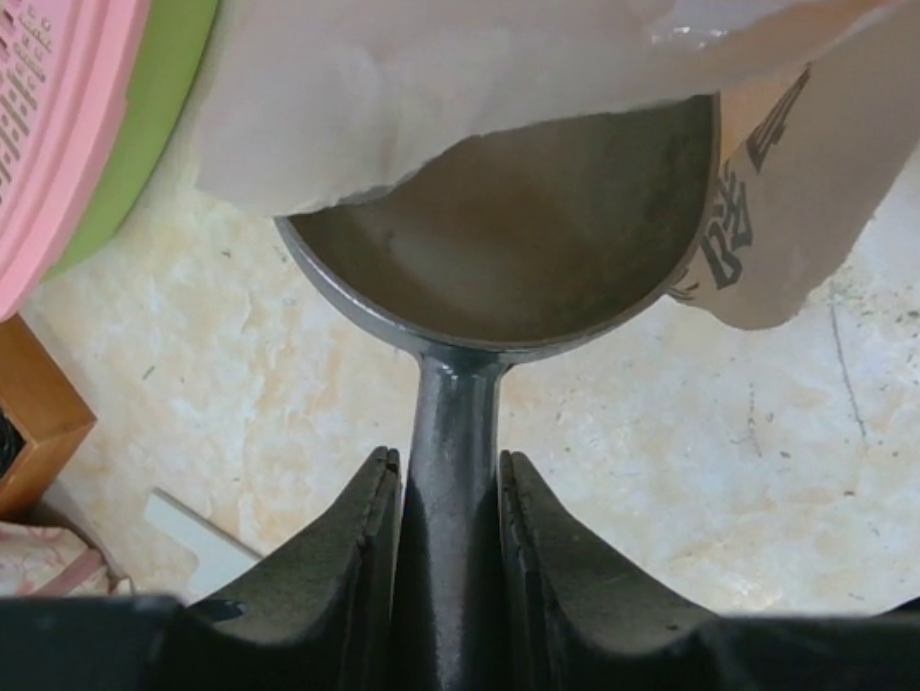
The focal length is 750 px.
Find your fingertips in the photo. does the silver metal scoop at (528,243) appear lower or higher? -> Higher
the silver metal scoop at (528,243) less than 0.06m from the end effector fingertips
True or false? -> True
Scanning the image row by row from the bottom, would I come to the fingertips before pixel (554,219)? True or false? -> True
